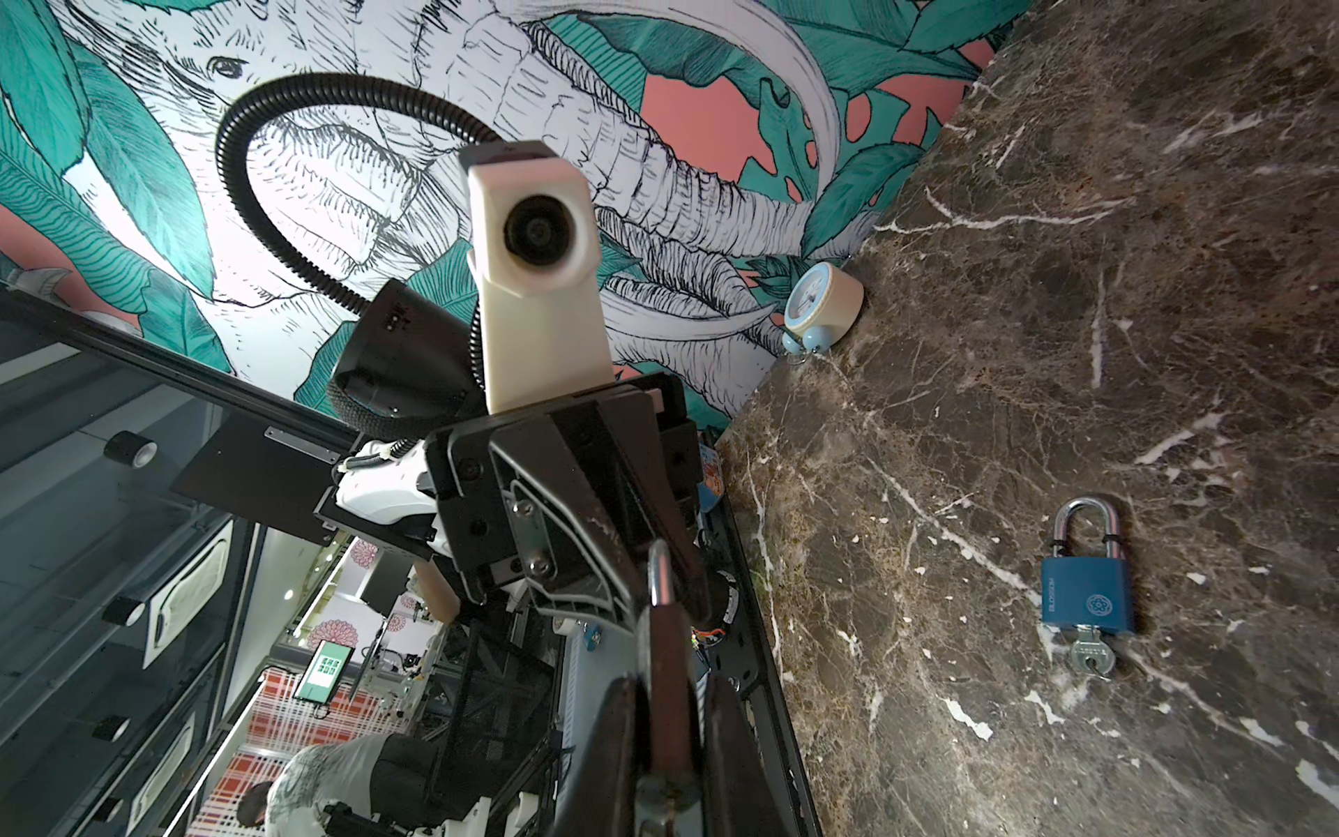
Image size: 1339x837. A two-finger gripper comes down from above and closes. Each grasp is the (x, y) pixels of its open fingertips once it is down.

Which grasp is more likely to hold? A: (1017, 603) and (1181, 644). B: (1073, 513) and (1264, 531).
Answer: A

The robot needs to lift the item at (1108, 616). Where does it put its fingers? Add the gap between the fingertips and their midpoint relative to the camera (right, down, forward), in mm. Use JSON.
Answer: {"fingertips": [[1029, 575], [1164, 591]], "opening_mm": 60, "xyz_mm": [235, 76, 258]}

